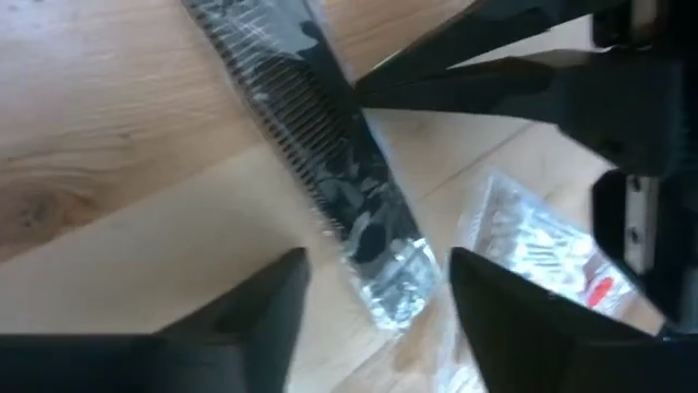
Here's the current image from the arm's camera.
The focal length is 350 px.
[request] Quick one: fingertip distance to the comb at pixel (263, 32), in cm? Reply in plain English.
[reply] The gap between the jaw tips and the comb at pixel (263, 32) is about 7 centimeters.
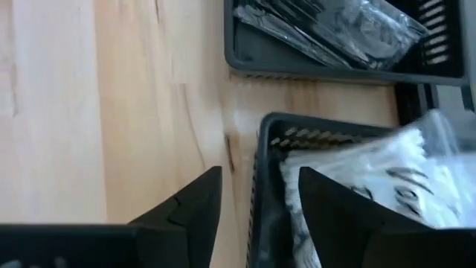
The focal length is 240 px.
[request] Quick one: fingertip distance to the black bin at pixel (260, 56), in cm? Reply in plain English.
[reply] The gap between the jaw tips and the black bin at pixel (260, 56) is about 10 centimeters.
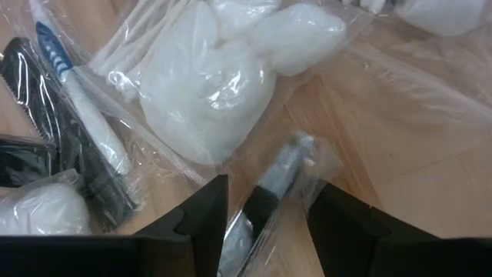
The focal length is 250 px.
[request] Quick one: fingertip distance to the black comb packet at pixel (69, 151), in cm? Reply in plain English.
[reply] The gap between the jaw tips and the black comb packet at pixel (69, 151) is about 12 centimeters.
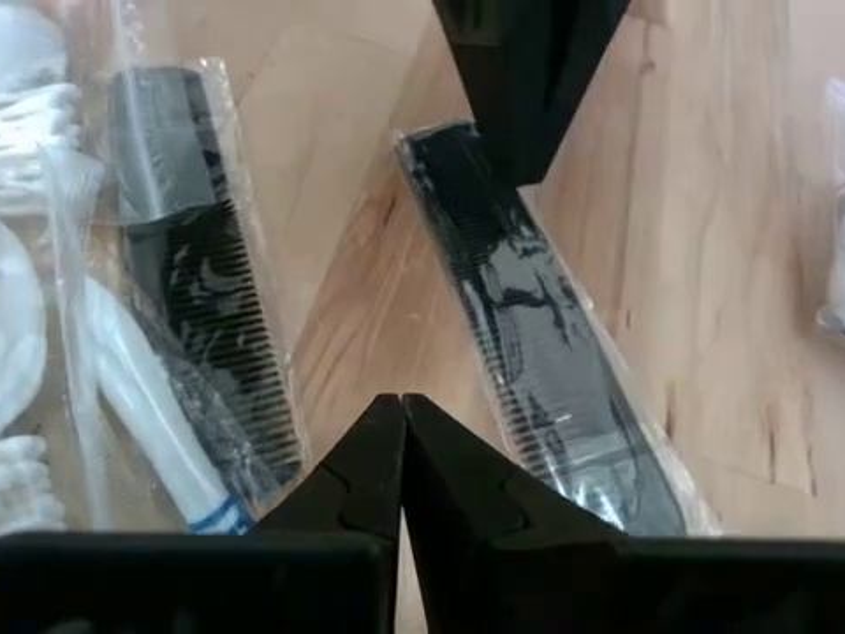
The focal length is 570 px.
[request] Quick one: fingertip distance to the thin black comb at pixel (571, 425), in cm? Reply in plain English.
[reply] The gap between the jaw tips and the thin black comb at pixel (571, 425) is about 5 centimeters.
